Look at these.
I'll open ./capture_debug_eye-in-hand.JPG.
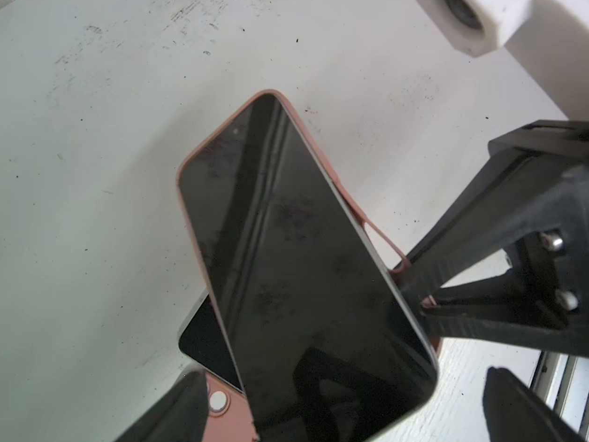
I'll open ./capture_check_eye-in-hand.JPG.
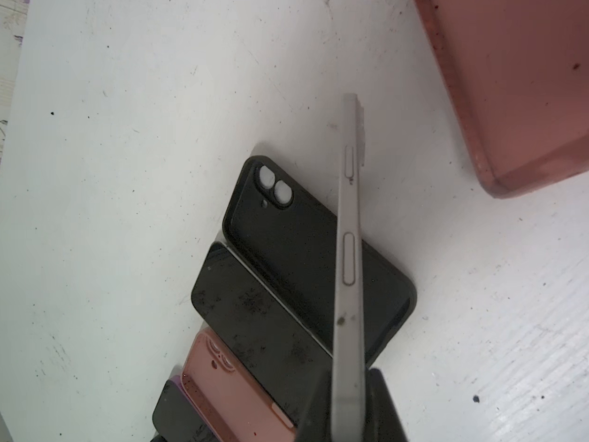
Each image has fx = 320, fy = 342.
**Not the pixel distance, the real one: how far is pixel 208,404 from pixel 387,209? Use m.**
0.244

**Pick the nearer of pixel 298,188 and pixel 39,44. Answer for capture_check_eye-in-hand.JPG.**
pixel 298,188

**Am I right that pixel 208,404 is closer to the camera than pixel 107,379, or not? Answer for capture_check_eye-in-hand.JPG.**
yes

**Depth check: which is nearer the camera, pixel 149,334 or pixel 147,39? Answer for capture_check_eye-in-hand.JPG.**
pixel 147,39

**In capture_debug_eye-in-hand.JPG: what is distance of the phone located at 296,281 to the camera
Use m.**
0.127

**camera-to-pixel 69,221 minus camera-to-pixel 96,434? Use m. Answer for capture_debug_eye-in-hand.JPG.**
0.051

